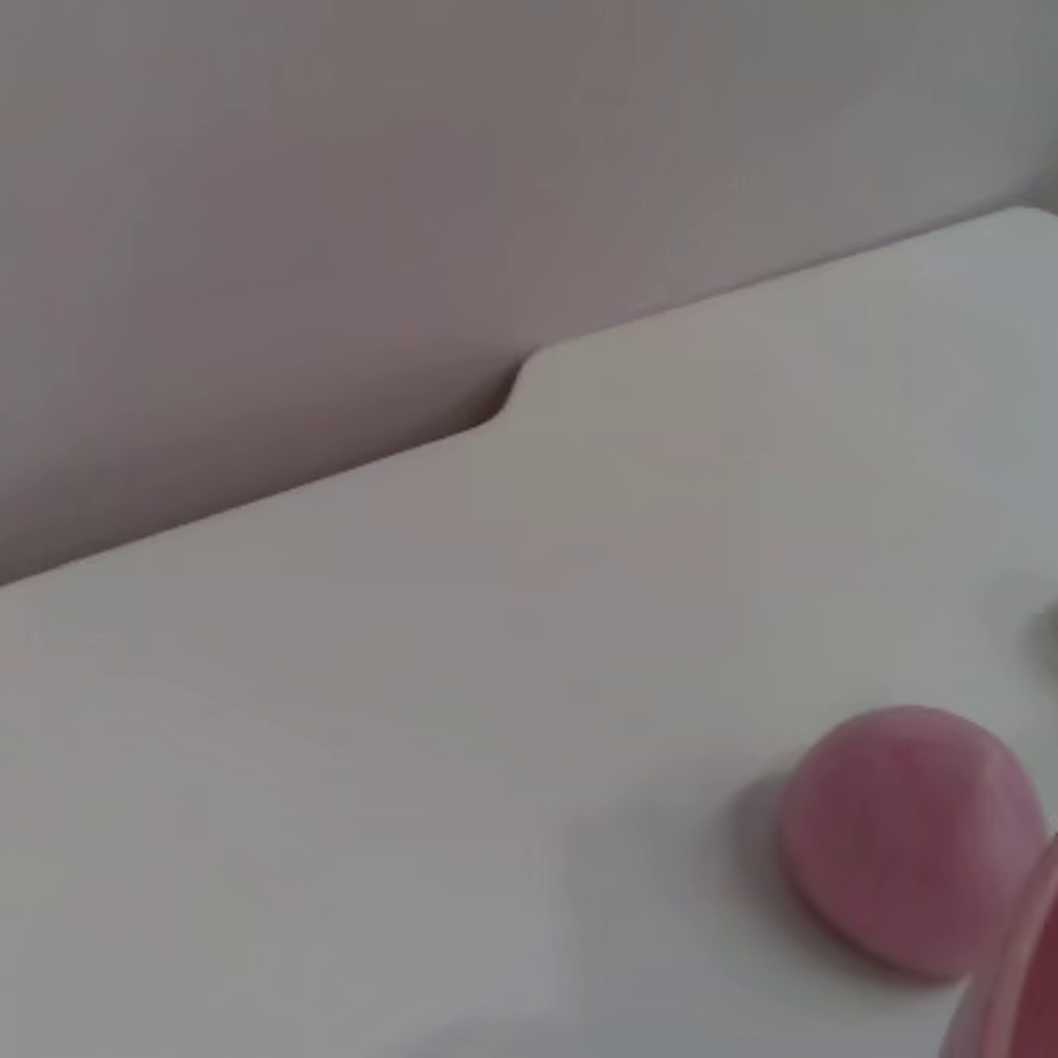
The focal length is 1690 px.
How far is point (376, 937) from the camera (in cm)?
36.4
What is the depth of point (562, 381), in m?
0.57
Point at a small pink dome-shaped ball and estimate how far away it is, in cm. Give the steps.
Position in the image: (914, 828)
Opposite edges: (855, 940), (964, 721)
Span in the image = √((964 − 855)² + (940 − 721)²) = 245 px
Real span ≈ 5.9 cm
Distance from the camera = focal length × real span / span in the image = 1690 × 5.9 / 245 = 40.7 cm
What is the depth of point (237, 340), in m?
0.46
